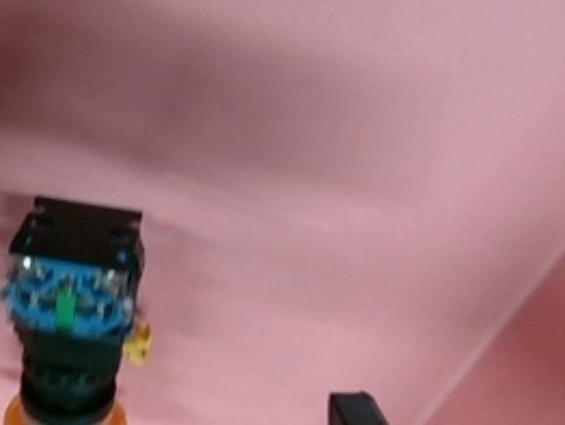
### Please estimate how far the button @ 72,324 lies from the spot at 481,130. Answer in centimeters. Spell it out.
twelve centimetres

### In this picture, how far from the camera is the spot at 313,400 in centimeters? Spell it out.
twenty-nine centimetres

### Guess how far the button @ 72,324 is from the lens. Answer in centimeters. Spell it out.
twenty-three centimetres

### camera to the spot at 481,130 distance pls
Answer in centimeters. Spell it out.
twenty-three centimetres

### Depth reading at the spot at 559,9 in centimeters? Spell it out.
twenty-one centimetres

